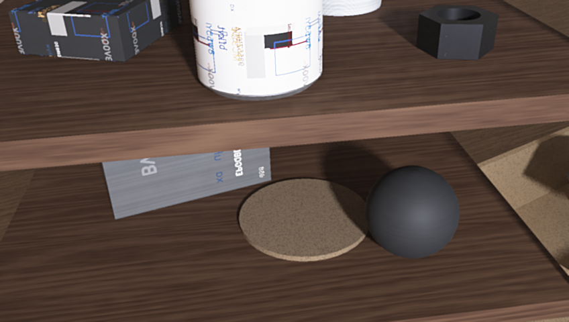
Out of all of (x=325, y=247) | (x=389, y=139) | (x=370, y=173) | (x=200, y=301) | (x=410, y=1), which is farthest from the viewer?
(x=389, y=139)

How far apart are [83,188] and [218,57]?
0.261 meters

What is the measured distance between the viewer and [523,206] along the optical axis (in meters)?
0.933

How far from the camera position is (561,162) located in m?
0.942

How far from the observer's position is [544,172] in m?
0.926

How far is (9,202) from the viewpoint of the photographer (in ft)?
8.752

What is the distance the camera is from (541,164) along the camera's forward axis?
0.911m

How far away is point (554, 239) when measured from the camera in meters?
0.856

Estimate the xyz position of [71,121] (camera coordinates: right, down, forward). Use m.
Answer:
(-0.100, -0.018, 0.263)

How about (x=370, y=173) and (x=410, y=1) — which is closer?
(x=410, y=1)

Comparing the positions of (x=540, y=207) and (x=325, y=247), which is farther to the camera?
(x=540, y=207)

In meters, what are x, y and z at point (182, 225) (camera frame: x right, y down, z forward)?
(-0.078, 0.049, 0.427)

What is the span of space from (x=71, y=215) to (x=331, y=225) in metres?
0.205

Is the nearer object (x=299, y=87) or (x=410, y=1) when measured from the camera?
(x=299, y=87)

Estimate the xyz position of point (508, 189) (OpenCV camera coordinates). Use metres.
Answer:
(0.357, 0.045, 0.890)

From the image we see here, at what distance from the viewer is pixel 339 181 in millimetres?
472

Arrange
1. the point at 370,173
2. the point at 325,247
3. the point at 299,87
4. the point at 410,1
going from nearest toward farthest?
1. the point at 299,87
2. the point at 325,247
3. the point at 410,1
4. the point at 370,173

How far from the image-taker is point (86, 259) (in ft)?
1.299

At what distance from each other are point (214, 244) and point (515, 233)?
0.717 ft

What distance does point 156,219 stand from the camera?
0.435 meters

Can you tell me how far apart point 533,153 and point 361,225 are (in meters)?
0.581

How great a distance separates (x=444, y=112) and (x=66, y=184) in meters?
0.343

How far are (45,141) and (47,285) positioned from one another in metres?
0.162
